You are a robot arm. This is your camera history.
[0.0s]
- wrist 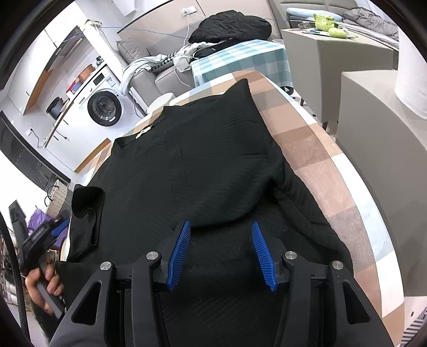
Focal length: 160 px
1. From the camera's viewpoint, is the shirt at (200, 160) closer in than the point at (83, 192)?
yep
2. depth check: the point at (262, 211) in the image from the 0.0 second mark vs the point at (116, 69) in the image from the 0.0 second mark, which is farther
the point at (116, 69) in the image from the 0.0 second mark
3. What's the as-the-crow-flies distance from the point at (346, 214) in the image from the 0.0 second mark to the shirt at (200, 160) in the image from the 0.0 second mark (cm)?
19.6cm
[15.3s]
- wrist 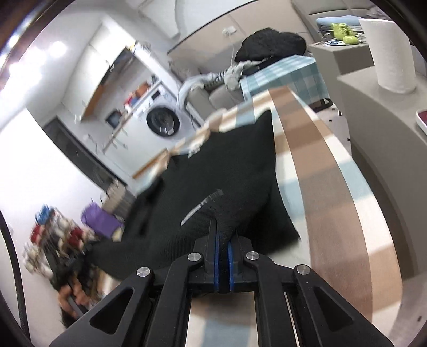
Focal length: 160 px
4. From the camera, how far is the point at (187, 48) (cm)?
173.9cm
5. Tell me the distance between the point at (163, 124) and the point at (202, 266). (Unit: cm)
237.5cm
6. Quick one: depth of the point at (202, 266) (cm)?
7.5cm
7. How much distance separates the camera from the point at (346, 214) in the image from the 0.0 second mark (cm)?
13.5cm
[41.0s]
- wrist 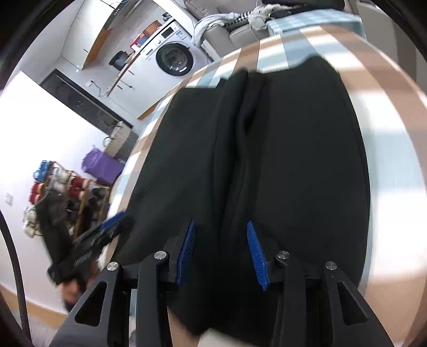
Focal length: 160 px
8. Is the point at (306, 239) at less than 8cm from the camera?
nope
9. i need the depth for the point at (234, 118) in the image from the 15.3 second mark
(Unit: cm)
52.5cm
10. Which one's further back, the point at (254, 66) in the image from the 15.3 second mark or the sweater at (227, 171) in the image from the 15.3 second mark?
the point at (254, 66) in the image from the 15.3 second mark
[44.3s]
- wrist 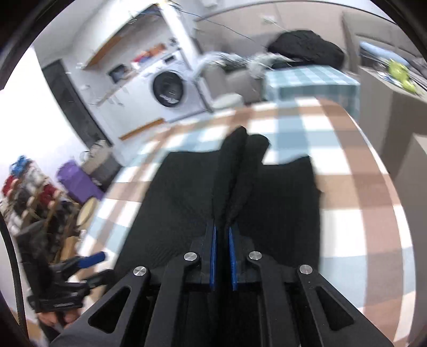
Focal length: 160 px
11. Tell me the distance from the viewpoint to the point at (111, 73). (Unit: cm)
159.3cm
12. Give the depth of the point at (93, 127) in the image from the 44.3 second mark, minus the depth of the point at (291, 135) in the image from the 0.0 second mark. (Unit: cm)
200.7cm
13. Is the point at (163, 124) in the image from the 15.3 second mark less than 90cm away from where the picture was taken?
nope
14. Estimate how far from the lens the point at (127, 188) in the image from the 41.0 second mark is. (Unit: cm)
39.9cm
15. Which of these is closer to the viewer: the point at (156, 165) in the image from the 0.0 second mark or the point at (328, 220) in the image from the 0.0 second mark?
the point at (328, 220) in the image from the 0.0 second mark
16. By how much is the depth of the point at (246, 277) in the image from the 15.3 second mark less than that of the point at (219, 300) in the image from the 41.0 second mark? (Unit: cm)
4.1cm
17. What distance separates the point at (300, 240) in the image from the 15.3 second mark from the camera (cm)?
16.7cm
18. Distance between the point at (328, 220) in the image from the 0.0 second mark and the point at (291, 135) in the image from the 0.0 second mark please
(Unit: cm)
13.3cm
